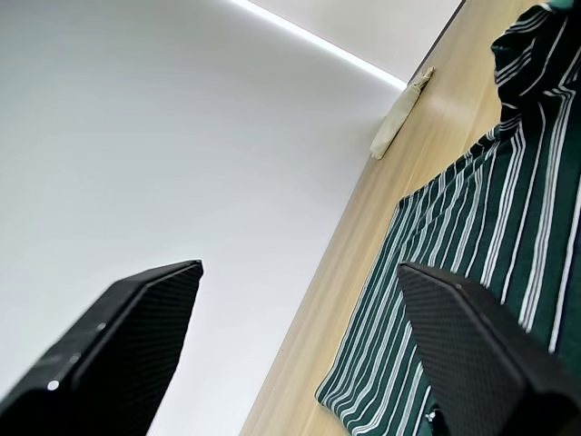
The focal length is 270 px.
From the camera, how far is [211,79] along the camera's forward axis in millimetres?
786

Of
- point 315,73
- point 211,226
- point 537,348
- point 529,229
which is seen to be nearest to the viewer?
point 537,348

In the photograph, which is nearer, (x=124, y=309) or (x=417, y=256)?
(x=124, y=309)

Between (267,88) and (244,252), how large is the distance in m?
0.503

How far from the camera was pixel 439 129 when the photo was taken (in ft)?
1.471

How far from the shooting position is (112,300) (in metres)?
0.063

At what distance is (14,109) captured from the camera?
2.147ft

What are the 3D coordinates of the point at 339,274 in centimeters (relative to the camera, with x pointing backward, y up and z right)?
(-53.5, -7.8, 9.1)

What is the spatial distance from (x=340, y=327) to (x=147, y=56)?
86.5 centimetres

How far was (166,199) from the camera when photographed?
2.203 ft

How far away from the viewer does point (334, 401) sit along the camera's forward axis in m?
0.306

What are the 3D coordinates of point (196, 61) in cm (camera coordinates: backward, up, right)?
(-79.0, 49.8, -27.8)

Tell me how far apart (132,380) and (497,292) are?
0.200 m

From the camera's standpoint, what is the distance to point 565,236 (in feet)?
0.490

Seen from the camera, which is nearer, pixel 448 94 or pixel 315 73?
pixel 448 94

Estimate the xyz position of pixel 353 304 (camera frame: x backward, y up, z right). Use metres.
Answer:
(-0.407, -0.104, 0.089)

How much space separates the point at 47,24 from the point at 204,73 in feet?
1.436

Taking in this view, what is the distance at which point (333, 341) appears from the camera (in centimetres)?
40.9

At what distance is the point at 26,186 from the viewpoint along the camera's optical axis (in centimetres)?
61.1

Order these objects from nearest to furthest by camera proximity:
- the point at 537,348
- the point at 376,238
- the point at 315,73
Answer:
the point at 537,348, the point at 376,238, the point at 315,73

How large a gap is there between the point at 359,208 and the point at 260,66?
54.9 centimetres

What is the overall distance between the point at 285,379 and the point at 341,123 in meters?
0.719

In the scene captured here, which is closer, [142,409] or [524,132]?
[142,409]
